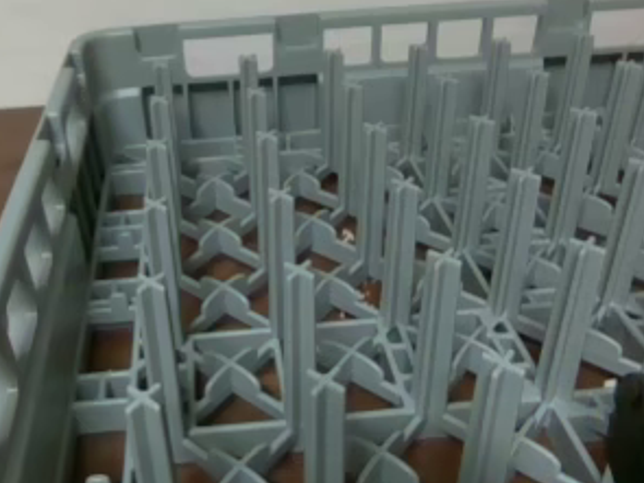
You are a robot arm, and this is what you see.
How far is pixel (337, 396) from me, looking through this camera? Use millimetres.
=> 218 millimetres
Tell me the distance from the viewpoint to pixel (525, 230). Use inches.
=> 13.0 inches
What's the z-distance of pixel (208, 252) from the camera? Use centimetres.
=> 38.9 centimetres
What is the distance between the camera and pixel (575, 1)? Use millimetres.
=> 465 millimetres
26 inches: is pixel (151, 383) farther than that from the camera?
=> no
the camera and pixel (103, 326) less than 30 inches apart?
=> yes
